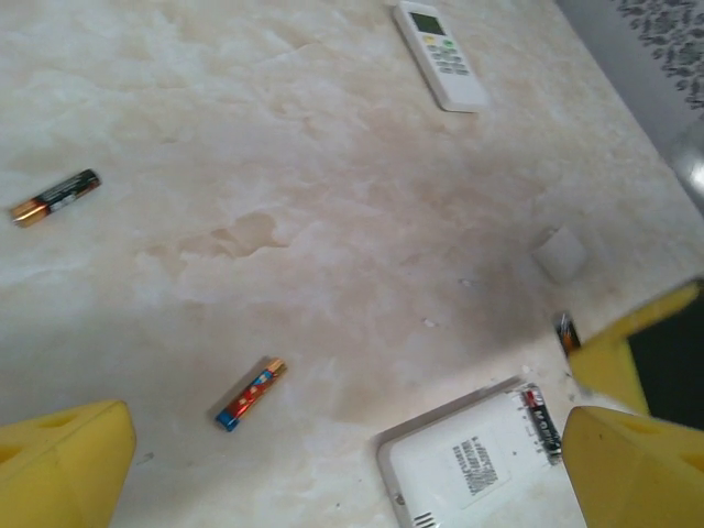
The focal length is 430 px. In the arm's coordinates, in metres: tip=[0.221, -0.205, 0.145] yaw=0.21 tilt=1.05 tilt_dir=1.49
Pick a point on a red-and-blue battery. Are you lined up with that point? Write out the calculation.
Red-and-blue battery: pixel (250, 393)
Where the gripper would land if lowered vertically: (218, 473)
Offset right in the image ≈ 0.008 m
Offset up in the image ≈ 0.036 m
Image right, in the arm's axes = (cos(yaw), sin(yaw)) = (cos(0.21), sin(0.21)) = (0.978, 0.208)
Image up, in the arm's axes = (-sin(yaw), cos(yaw)) = (-0.208, 0.978)
Move = offset right × image right + offset up × image up = 0.008 × (0.978, 0.208) + 0.036 × (-0.208, 0.978) = (0.000, 0.037) m
Goal = tip + move = (0.221, -0.205) + (0.000, 0.037) = (0.221, -0.168) m
Distance to move = √(0.000² + 0.037²) = 0.037 m
Lined up (within 0.02 m)? 0.037 ≥ 0.02, so no
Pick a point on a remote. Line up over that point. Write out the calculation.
Remote: pixel (442, 57)
Where the gripper would land if lowered vertically: (218, 473)
Offset right in the image ≈ 0.149 m
Offset up in the image ≈ 0.364 m
Image right, in the arm's axes = (cos(yaw), sin(yaw)) = (cos(0.21), sin(0.21)) = (0.978, 0.208)
Image up, in the arm's axes = (-sin(yaw), cos(yaw)) = (-0.208, 0.978)
Move = offset right × image right + offset up × image up = 0.149 × (0.978, 0.208) + 0.364 × (-0.208, 0.978) = (0.070, 0.387) m
Goal = tip + move = (0.221, -0.205) + (0.070, 0.387) = (0.291, 0.182) m
Distance to move = √(0.070² + 0.387²) = 0.393 m
Lined up to begin with (within 0.02 m)? 0.393 ≥ 0.02, so no
